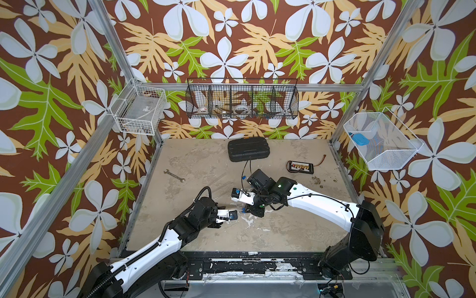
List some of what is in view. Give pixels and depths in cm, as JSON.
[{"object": "white wire basket", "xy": [138, 108], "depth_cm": 87.0}, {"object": "blue object in basket", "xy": [360, 139], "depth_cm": 87.2}, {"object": "black wire basket", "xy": [219, 98], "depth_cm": 101.8}, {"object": "black base rail", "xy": [247, 266], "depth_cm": 77.0}, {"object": "white mesh basket", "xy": [385, 144], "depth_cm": 82.6}, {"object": "black plastic case", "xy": [245, 148], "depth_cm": 110.2}]
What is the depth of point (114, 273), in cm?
42.6
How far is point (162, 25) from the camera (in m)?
0.754
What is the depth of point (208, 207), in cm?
62.0
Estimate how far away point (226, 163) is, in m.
1.114
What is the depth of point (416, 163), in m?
0.682
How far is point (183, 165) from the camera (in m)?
1.099
